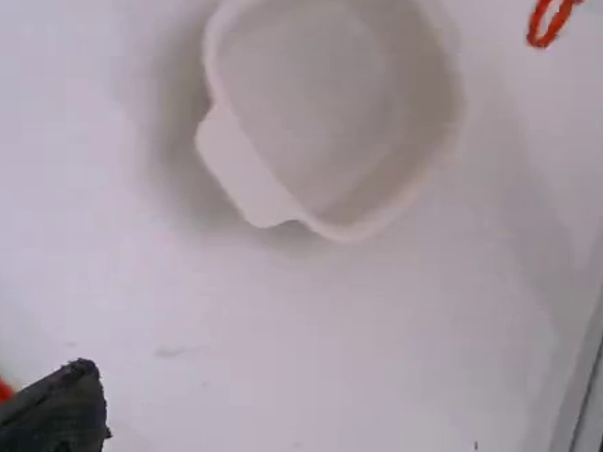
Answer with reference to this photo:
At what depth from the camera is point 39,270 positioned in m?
0.229

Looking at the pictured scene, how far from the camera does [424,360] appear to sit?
13.91 inches

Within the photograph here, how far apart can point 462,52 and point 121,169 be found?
12.70 inches

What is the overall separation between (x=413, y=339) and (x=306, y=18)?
22.0cm

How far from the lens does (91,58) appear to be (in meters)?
0.257

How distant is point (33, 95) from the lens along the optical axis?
23.9cm

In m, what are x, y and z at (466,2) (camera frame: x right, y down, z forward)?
(0.153, -0.209, 0.472)

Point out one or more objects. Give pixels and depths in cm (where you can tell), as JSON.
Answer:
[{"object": "bowl", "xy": [325, 104], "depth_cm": 33.8}, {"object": "tie", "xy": [552, 14]}]

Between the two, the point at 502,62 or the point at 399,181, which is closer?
the point at 399,181

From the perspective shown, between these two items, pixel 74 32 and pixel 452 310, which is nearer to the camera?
pixel 74 32

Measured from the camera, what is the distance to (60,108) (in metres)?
0.245

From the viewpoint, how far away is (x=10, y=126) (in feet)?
0.761

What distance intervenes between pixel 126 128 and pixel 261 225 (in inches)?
3.18

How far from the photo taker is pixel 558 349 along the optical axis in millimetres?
459

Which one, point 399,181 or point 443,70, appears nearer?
point 399,181

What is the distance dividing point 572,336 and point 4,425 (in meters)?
0.501

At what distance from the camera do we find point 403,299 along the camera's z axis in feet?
1.157

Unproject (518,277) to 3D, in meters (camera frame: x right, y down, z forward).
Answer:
(0.185, 0.044, 0.441)
